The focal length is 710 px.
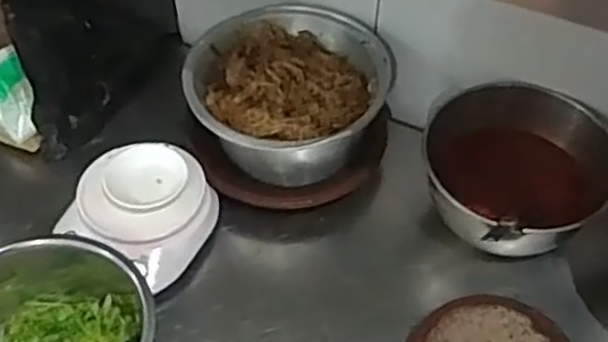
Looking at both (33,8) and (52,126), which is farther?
(52,126)

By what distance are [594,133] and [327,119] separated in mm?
298

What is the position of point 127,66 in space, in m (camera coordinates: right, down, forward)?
(-0.230, -0.134, 0.957)

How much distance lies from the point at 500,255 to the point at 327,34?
334 mm

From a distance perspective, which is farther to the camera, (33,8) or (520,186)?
(520,186)

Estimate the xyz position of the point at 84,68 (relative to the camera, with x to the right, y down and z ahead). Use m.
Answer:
(-0.253, -0.116, 0.845)

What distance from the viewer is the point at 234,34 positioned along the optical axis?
33.98 inches

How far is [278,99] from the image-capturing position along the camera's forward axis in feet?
2.747

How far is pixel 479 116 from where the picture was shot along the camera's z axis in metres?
0.824

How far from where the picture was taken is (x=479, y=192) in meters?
0.830

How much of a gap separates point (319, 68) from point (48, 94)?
12.24 inches

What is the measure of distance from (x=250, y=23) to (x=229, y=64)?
0.062 m

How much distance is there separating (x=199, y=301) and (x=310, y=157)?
0.214 metres

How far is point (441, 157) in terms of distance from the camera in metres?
0.830

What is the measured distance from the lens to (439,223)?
31.96 inches

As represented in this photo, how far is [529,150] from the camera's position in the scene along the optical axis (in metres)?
0.824

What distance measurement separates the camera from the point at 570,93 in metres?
0.815

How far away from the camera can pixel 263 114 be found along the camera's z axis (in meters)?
0.829

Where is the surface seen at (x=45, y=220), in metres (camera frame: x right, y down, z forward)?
(-0.298, 0.059, 0.828)

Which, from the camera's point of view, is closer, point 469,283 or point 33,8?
point 33,8

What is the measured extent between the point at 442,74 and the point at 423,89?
3.6 centimetres
